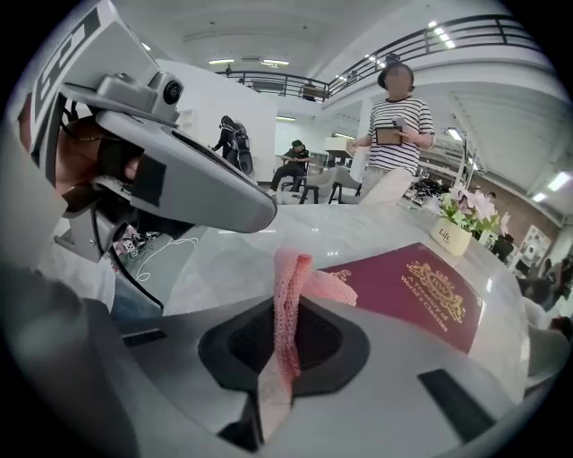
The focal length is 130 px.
> Next, the distance between point [297, 103] and the pink cloth located at [288, 300]. [feet]
17.2 ft
> Next, the distance between point [303, 207] and point [319, 106]. [feet]
17.3 ft
> Next, the distance between point [314, 194] and point [272, 104]. [feet]
10.0 ft
